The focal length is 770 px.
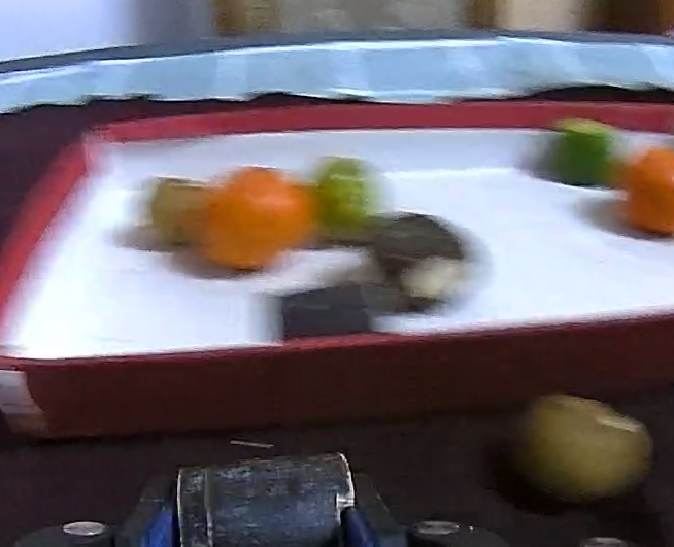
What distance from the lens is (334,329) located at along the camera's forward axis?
0.21 meters

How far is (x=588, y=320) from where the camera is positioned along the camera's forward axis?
20.6 centimetres

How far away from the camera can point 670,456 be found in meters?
0.20

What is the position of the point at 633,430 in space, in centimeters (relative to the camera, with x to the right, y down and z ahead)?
(7.8, 4.0, 18.9)

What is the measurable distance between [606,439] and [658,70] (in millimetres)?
493

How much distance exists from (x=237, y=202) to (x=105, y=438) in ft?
0.35

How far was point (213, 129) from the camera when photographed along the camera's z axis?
0.36m

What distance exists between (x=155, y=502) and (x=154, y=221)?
19.2 cm

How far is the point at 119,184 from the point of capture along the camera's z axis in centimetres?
35.7

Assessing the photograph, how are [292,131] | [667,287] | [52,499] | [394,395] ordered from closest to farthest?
[52,499]
[394,395]
[667,287]
[292,131]

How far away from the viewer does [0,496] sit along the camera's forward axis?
192mm

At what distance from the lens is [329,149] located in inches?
14.63

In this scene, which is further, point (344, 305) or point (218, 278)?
point (218, 278)

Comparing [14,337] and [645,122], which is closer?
[14,337]

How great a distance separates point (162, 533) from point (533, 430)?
0.357 feet

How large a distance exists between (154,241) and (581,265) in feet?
0.58

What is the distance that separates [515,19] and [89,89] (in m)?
0.75

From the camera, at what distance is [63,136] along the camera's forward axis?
17.51 inches

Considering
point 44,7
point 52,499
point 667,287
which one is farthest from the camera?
point 44,7

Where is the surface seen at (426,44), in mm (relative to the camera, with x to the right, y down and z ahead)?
(75, -188, 616)

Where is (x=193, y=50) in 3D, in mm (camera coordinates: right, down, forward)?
(-121, -193, 639)

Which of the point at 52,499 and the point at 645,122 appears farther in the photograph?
the point at 645,122

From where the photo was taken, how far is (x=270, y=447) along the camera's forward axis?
21.1 centimetres
